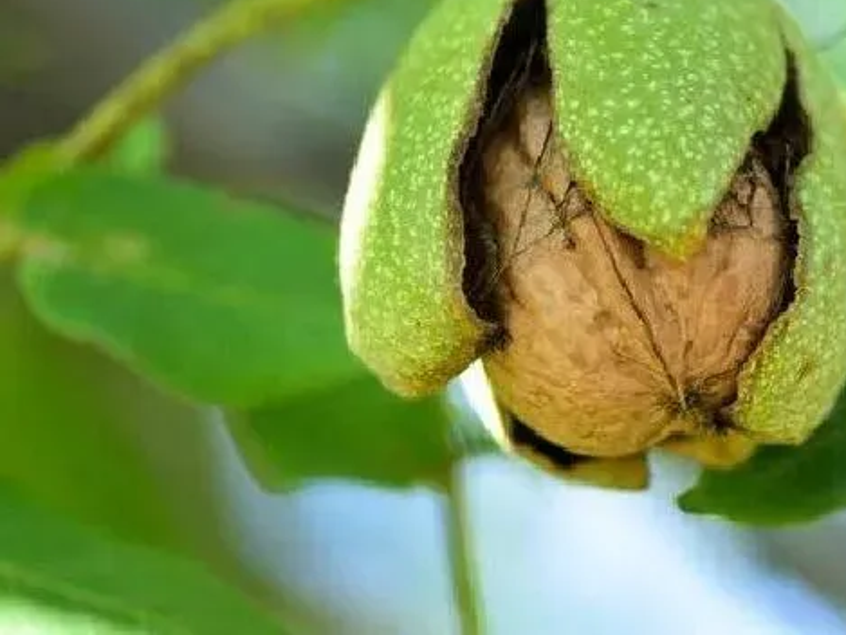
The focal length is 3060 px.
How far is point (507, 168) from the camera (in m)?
0.264
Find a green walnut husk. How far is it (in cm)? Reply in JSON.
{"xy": [610, 211], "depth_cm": 25.5}
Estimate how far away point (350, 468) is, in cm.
34.8
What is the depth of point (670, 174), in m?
0.254
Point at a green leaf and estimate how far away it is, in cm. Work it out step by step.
Pixel: (186, 285)
Opposite edges: (20, 220), (359, 368)
Apparent size = sqrt((359 - 20)**2 + (368 - 220)**2) = 370 px
Actual size ~ 4.0 cm
Depth = focal length * actual size / apparent size = 3060 * 4.0 / 370 = 33.1 cm
